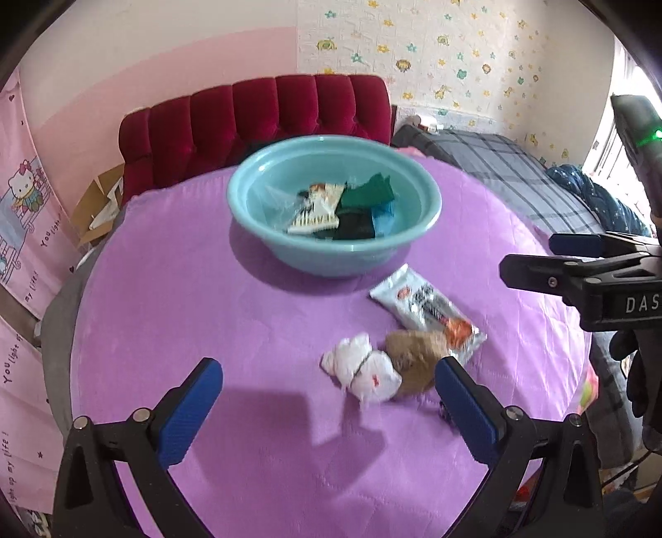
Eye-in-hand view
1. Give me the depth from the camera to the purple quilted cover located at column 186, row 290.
0.294 m from the camera.
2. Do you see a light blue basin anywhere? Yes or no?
yes
